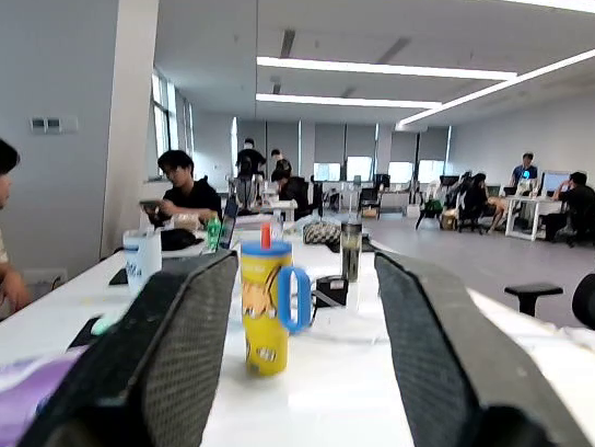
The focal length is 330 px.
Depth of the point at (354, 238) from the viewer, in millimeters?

about 980 millimeters

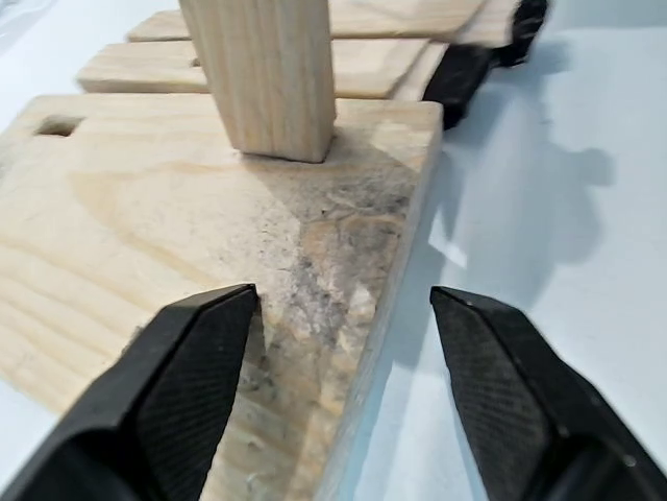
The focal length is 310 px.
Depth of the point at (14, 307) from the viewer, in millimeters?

about 112 millimeters

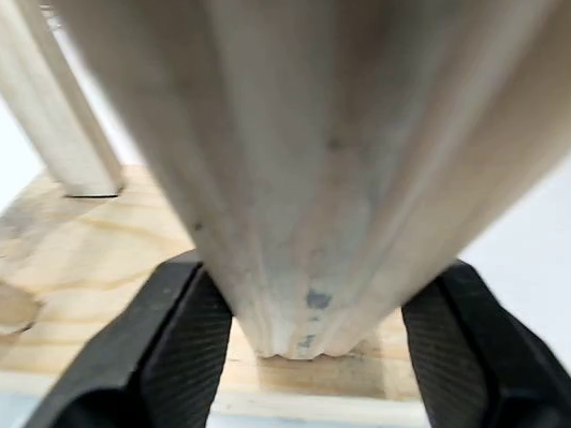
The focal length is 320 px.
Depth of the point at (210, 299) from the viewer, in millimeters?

about 73 millimeters

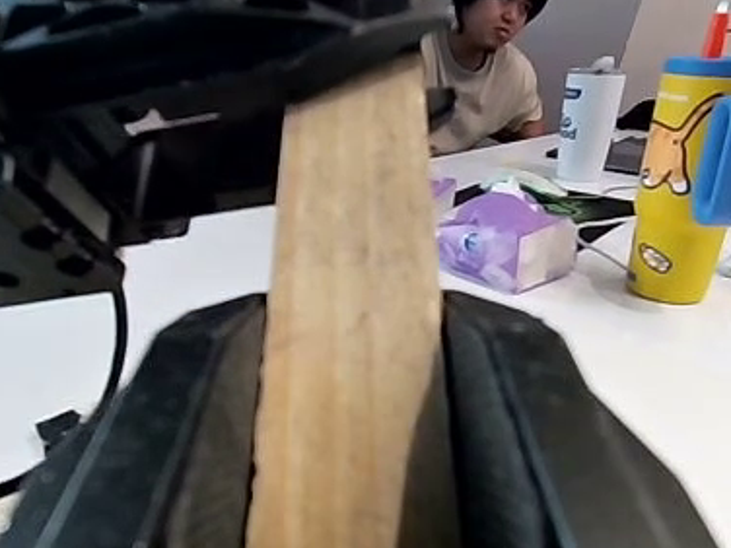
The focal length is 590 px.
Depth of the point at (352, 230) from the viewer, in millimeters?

about 102 millimeters

